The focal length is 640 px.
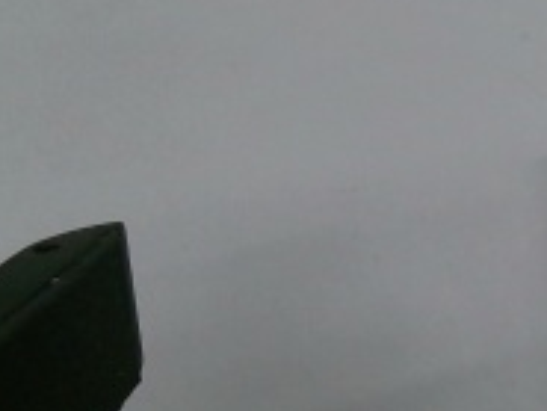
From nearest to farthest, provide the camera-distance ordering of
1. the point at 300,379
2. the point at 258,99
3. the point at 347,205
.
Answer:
1. the point at 300,379
2. the point at 347,205
3. the point at 258,99

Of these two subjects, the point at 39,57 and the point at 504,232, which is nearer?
the point at 504,232

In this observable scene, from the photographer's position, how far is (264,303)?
0.579 ft

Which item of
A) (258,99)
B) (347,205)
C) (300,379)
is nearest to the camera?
(300,379)

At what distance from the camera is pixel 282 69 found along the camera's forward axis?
217 millimetres

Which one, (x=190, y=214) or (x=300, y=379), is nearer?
(x=300, y=379)

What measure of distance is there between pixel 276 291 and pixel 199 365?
28 millimetres

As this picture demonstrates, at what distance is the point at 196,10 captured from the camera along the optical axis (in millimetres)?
231

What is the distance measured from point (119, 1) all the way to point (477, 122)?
0.127m

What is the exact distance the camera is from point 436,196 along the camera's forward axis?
0.191 m

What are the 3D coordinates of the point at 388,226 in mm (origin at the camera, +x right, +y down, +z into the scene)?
(34, 6, 186)

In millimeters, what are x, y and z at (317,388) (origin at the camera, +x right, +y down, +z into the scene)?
(12, 47, 164)

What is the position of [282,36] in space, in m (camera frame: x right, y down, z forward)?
(0.004, -0.057, 0.224)

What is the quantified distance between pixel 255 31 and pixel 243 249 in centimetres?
8.2

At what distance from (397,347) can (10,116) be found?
134 mm

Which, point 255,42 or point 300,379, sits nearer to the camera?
point 300,379

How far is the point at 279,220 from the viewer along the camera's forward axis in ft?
0.619

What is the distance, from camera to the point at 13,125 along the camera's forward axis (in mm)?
209

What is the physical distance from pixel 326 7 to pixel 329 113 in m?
0.047

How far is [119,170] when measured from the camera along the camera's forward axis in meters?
0.200

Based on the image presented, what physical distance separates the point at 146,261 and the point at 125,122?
4.8 cm

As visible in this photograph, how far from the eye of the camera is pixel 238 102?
8.30 inches

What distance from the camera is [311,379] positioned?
0.165 m
